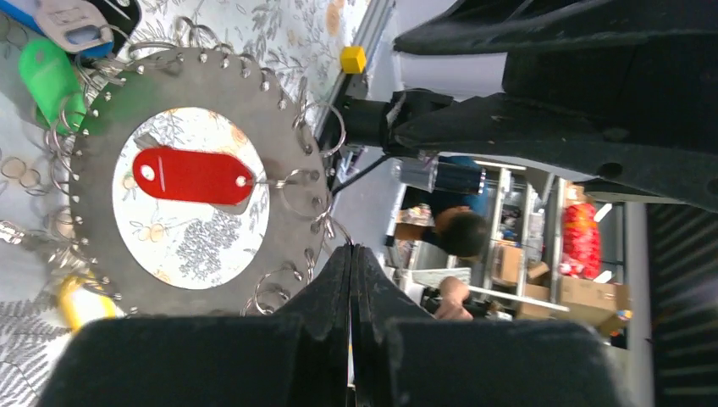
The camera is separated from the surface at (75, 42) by 171 millimetres.
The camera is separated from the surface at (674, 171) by 129 millimetres.
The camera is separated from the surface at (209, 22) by 262 millimetres.
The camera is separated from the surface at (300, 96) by 401 millimetres.
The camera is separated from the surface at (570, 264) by 3728 millimetres.
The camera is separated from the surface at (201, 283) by 301 millimetres.
